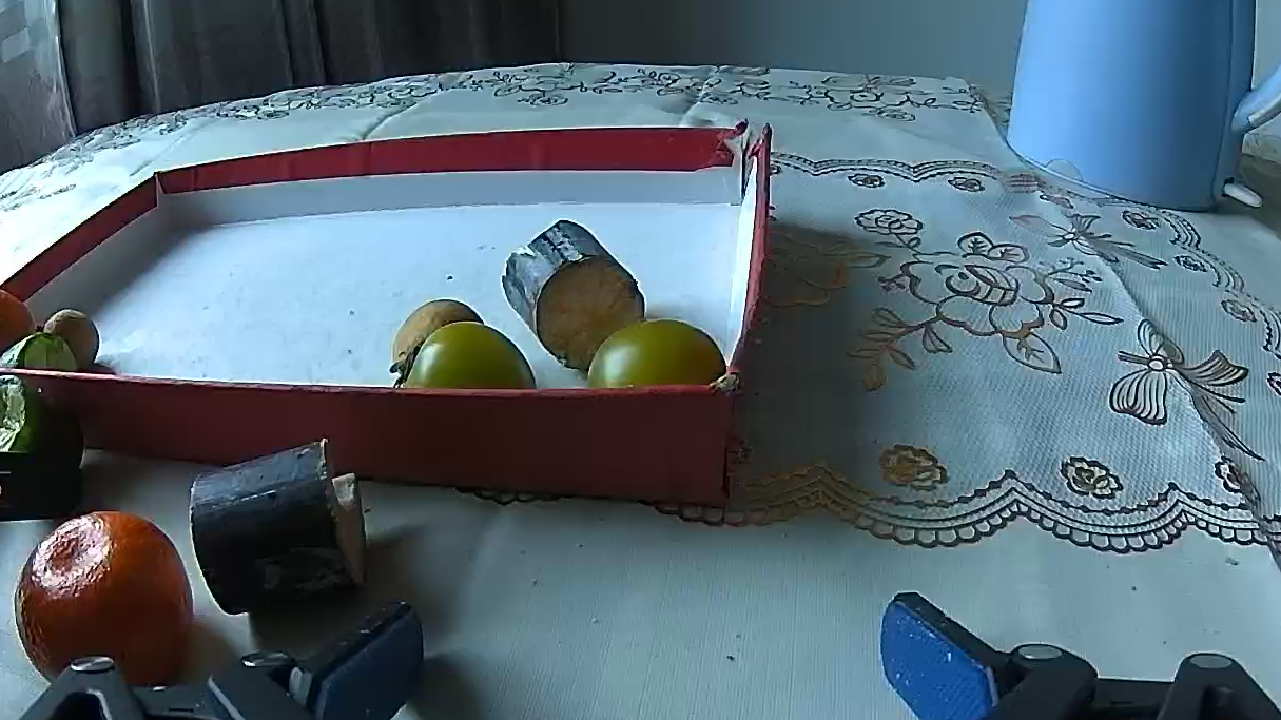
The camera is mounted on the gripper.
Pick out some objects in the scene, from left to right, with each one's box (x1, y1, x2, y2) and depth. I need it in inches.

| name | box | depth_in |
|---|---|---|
| red and white box | [3, 124, 771, 505] | 11.1 |
| black cylindrical yam piece | [190, 440, 365, 614] | 6.0 |
| green round fruit | [404, 322, 536, 389] | 7.4 |
| black cylindrical yam piece | [503, 220, 644, 371] | 8.9 |
| green round fruit | [588, 319, 726, 388] | 7.5 |

